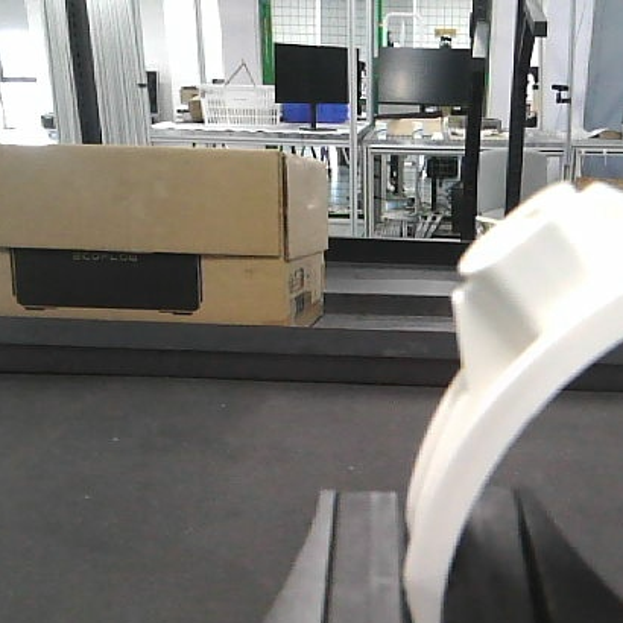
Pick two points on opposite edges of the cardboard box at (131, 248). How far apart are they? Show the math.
True size: about 21.3 cm
Edges: (129, 319), (134, 147)
Apparent size = sqrt((134 - 129)^2 + (319 - 147)^2) = 172 px
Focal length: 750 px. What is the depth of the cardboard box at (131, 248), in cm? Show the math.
Distance from the camera = focal length * true size / apparent size = 750 * 21.3 / 172 = 92.9 cm
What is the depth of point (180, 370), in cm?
96.8
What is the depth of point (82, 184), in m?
0.92
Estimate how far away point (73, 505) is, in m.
0.69
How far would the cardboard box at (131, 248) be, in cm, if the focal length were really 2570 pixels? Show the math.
Distance from the camera = focal length * true size / apparent size = 2570 * 21.3 / 172 = 318.3 cm
